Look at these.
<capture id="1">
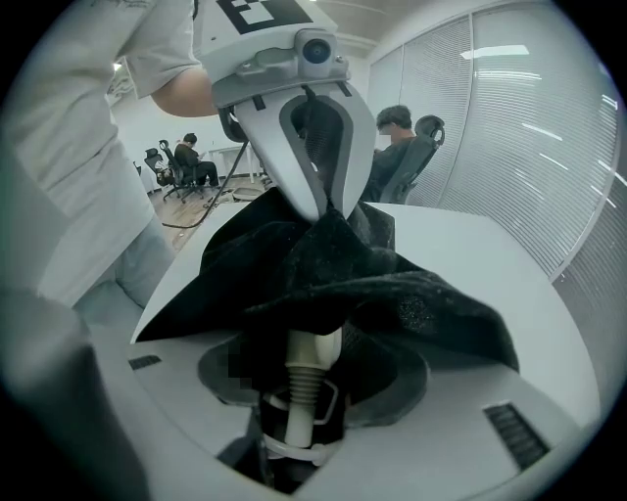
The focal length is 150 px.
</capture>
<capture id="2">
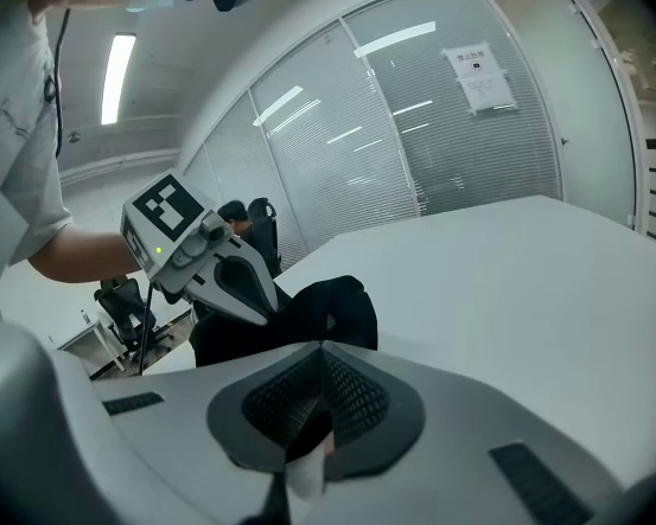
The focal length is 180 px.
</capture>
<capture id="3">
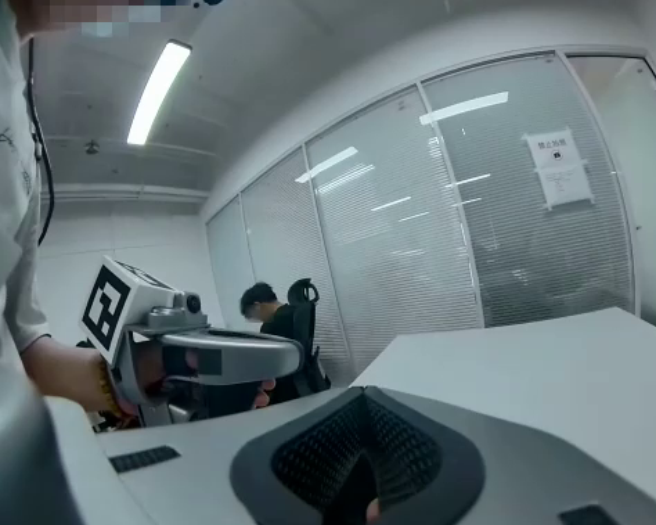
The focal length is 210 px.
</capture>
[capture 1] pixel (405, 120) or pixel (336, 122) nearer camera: pixel (336, 122)
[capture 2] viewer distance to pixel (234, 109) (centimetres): 140.8
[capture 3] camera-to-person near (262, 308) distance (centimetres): 134.9
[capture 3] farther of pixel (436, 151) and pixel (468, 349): pixel (436, 151)
